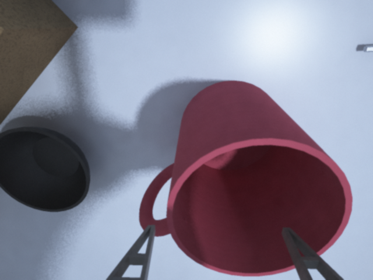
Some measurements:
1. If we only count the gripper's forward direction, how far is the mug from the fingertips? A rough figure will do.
74 millimetres
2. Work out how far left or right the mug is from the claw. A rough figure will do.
34 millimetres to the right
